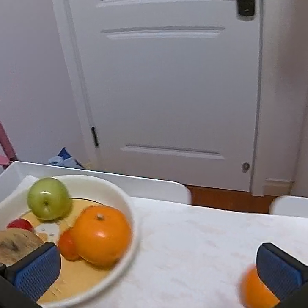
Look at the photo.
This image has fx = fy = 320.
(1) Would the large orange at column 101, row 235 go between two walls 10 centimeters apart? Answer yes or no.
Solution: Yes
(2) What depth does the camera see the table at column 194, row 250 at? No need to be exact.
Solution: Approx. 34 centimeters
